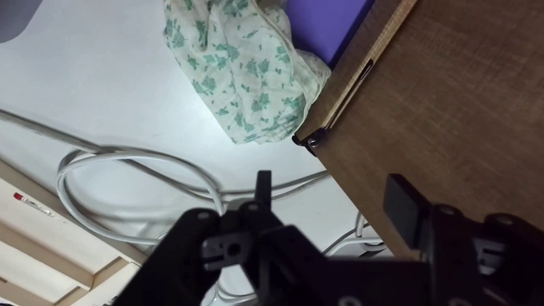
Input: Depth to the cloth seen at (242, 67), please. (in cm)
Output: 29.2 centimetres
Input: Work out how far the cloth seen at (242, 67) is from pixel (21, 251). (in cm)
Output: 42.1 centimetres
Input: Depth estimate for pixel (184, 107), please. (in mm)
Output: 366 millimetres
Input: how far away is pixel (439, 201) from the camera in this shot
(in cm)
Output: 25.4 centimetres
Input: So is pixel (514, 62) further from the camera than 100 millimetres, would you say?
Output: yes
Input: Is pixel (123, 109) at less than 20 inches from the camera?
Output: yes
